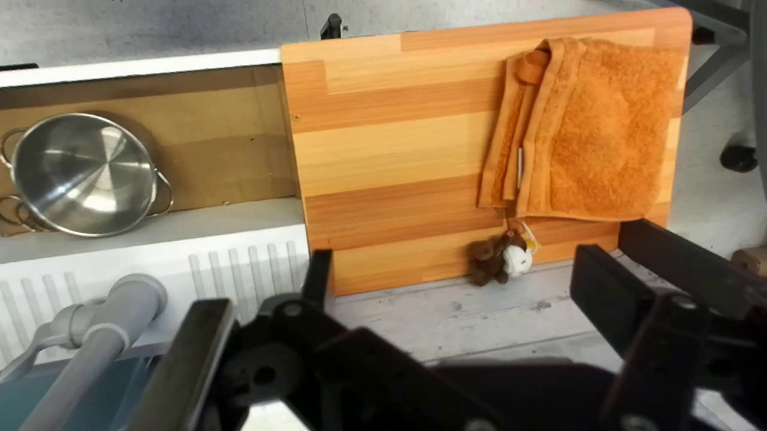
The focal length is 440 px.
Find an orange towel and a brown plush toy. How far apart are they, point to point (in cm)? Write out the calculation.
Orange towel: pixel (595, 129), depth ≈ 42.1 cm
Brown plush toy: pixel (486, 250), depth ≈ 43.7 cm
Offset in the image plane ≈ 15.5 cm
Depth offset = 43.7 − 42.1 = 1.6 cm
Straight-line distance = √(offset in the image plane² + depth offset²) = √(15.5² + 1.6²) = 15.6 cm
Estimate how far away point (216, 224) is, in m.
0.441
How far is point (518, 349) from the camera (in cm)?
34.8
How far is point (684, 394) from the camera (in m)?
0.077
